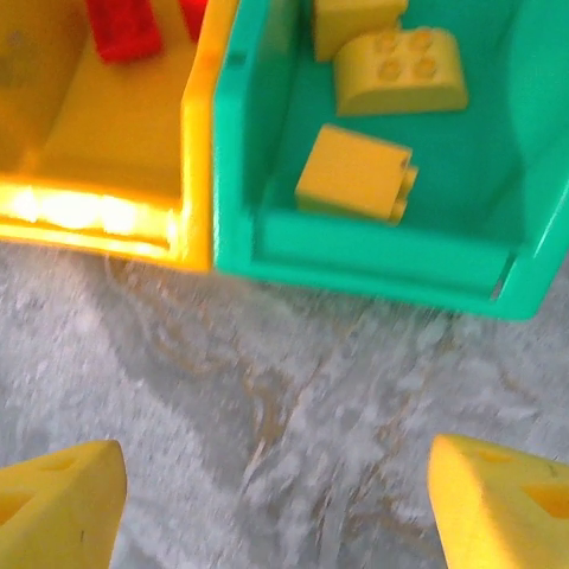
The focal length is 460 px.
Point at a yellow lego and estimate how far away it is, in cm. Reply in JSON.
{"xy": [390, 70], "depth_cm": 21.1}
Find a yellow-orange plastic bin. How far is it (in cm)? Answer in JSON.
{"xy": [42, 142], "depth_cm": 23.4}
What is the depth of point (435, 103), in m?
0.221
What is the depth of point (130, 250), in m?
0.185
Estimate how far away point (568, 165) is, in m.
0.140
